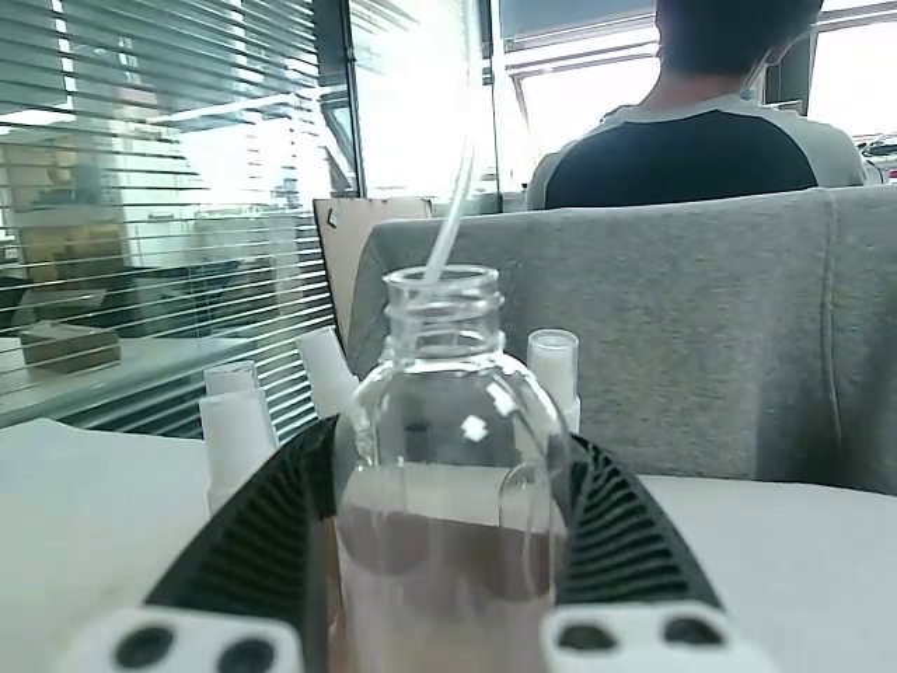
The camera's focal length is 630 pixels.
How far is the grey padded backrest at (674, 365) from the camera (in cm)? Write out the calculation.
Actual size: about 21.9 cm
Endpoints: (674, 205), (674, 473)
Apparent size = 473 - 205 = 268 px
Distance from the camera = focal length * actual size / apparent size = 630 * 21.9 / 268 = 51.5 cm
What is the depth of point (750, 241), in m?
0.474
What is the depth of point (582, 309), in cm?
52.7
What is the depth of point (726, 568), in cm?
39.2
